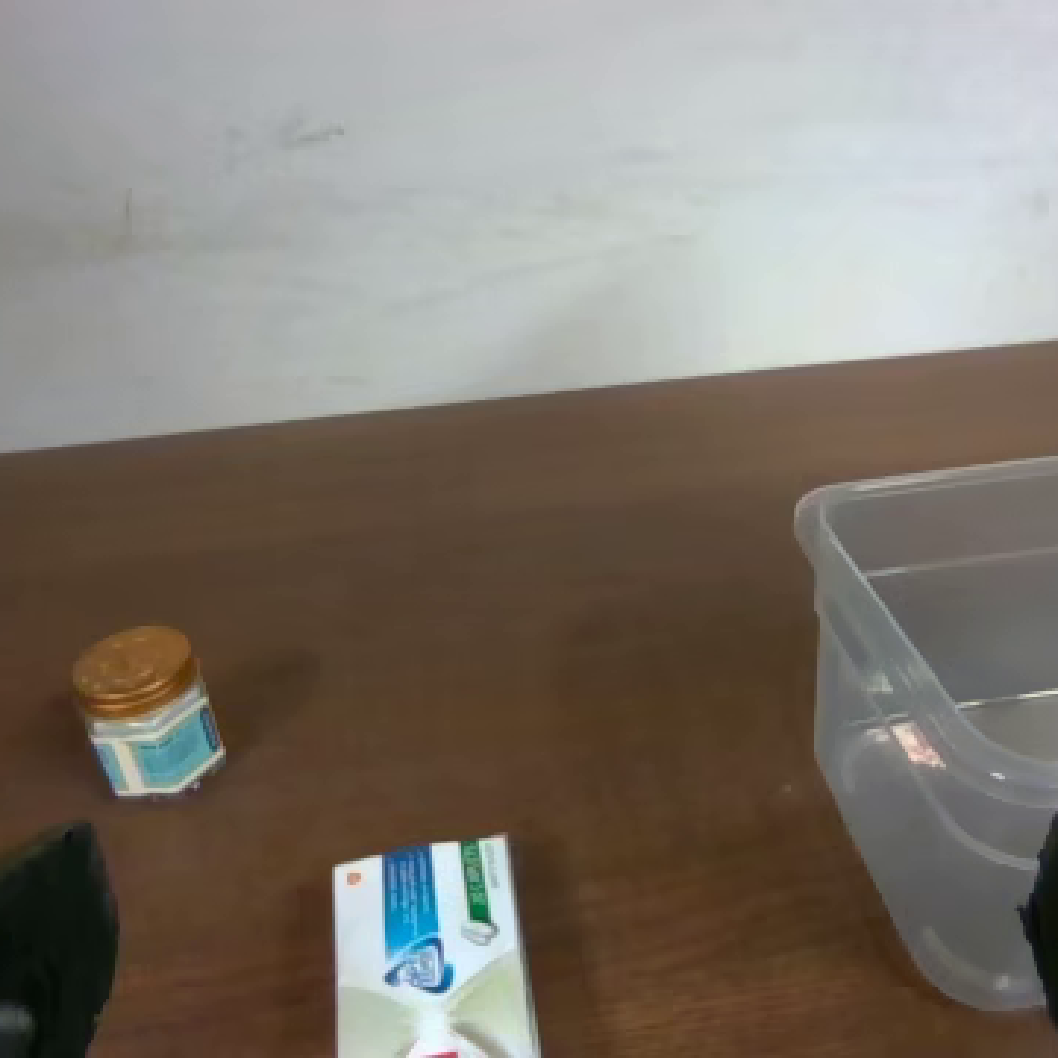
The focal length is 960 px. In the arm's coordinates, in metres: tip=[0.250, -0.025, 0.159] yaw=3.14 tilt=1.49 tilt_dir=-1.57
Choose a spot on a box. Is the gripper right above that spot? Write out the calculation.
Box: at (433, 956)
Where the gripper would land: below the image
Gap right in the image ≈ -0.044 m
Gap up in the image ≈ 0.090 m
Image right, in the arm's axes = (cos(yaw), sin(yaw)) = (cos(3.14), sin(3.14)) = (-1.000, 0.002)
Image up, in the arm's axes = (-sin(yaw), cos(yaw)) = (-0.002, -1.000)
Move = gap right × image right + gap up × image up = -0.044 × (-1.000, 0.002) + 0.090 × (-0.002, -1.000) = (0.044, -0.090) m
New position = tip + move = (0.250, -0.025) + (0.044, -0.090) = (0.294, -0.115) m
Distance to move = √(0.044² + (-0.090)²) = 0.100 m
Lined up (within 0.02 m)? 0.100 ≥ 0.02, so no
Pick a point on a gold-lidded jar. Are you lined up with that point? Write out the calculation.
Gold-lidded jar: at (145, 703)
Where the gripper would land: below the image
Gap right in the image ≈ -0.148 m
Gap up in the image ≈ 0.173 m
Image right, in the arm's axes = (cos(yaw), sin(yaw)) = (cos(3.14), sin(3.14)) = (-1.000, 0.002)
Image up, in the arm's axes = (-sin(yaw), cos(yaw)) = (-0.002, -1.000)
Move = gap right × image right + gap up × image up = -0.148 × (-1.000, 0.002) + 0.173 × (-0.002, -1.000) = (0.148, -0.173) m
New position = tip + move = (0.250, -0.025) + (0.148, -0.173) = (0.398, -0.198) m
Distance to move = √(0.148² + (-0.173)²) = 0.228 m
Lined up (within 0.02 m)? 0.228 ≥ 0.02, so no
